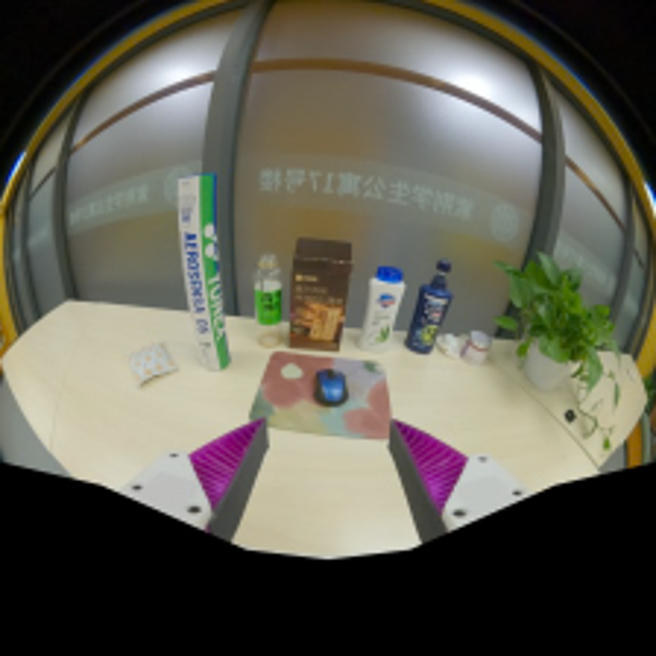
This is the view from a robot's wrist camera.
> How far would I have to move to get from the surface at column 361, row 458 to the surface at column 440, row 303 in a straight line?
(A) 37cm (B) 108cm (C) 53cm (D) 76cm
A
> How much more remote from the camera is the surface at column 461, row 224 than the surface at column 361, row 458?
(A) 25cm (B) 12cm
A
> Distance between the surface at column 461, row 224 and the surface at column 358, row 311 please
(A) 26cm (B) 68cm (C) 110cm (D) 42cm
D
> The surface at column 396, row 244 is how far from the camera?
(A) 104cm (B) 67cm (C) 160cm (D) 43cm
B
> Along the viewing direction, how far away is the surface at column 426, row 130?
(A) 25cm (B) 174cm (C) 48cm (D) 91cm
C
> Now find how far the surface at column 393, row 259 is from the surface at column 426, row 130.
(A) 39cm (B) 19cm
A
